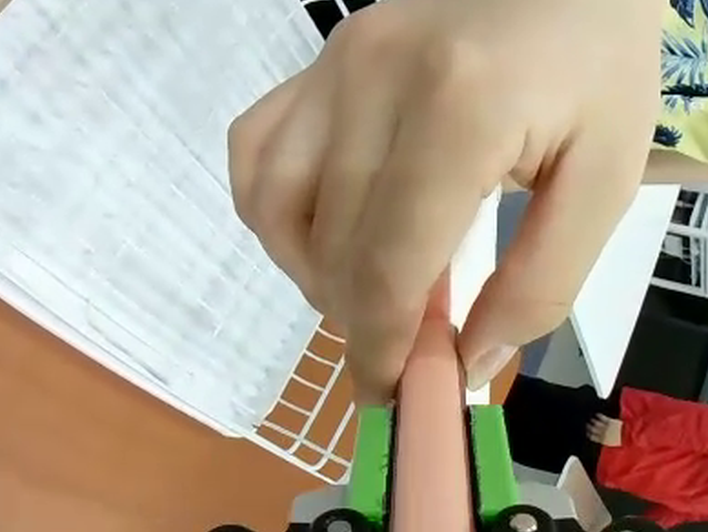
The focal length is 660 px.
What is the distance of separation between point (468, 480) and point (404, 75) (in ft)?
0.313

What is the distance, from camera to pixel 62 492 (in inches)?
17.30

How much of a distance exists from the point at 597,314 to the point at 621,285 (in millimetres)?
163

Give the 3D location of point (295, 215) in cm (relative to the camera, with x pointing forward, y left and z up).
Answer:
(18.0, 1.6, 1.4)

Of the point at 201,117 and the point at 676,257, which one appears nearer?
the point at 201,117

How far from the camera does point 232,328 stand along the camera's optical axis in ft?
1.820

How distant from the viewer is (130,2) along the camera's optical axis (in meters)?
0.407

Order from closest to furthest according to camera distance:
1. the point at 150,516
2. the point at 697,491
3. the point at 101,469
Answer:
the point at 101,469 → the point at 150,516 → the point at 697,491

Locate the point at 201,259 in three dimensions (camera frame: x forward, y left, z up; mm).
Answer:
(512, 121, 5)

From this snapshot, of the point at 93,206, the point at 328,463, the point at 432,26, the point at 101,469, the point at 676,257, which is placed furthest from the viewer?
the point at 676,257

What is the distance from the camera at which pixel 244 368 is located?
0.574 m

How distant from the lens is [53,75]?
0.378m

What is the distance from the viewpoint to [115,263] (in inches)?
17.68

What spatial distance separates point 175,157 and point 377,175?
0.339 meters

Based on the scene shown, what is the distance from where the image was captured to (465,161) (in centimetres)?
15.1

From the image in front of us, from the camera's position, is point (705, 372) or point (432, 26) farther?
point (705, 372)

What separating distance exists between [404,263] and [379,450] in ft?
0.149

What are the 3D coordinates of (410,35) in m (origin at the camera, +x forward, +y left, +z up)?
(0.156, -0.013, 0.057)

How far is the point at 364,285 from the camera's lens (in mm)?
164

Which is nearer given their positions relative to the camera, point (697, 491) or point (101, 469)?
point (101, 469)

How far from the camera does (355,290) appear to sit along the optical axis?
16.6cm

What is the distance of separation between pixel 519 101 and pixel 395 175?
3.5 cm

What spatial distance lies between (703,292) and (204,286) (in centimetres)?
475.4
